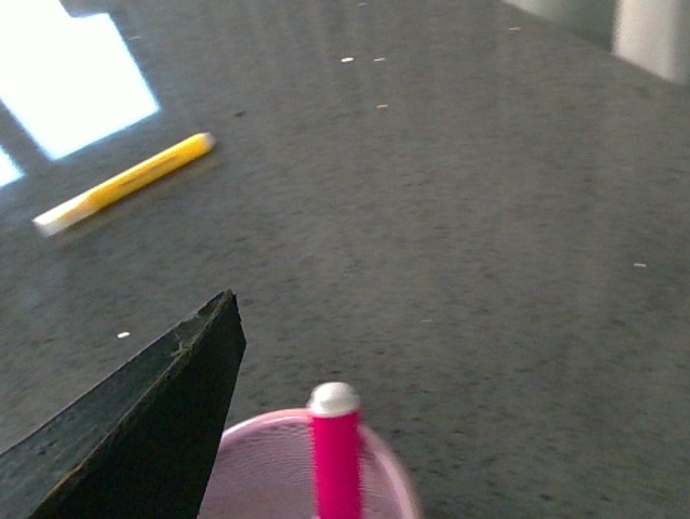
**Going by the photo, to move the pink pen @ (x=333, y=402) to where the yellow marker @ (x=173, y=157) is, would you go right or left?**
left

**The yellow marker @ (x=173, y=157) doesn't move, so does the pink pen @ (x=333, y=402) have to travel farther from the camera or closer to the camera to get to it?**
farther

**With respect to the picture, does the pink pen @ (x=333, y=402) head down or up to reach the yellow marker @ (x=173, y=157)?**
up

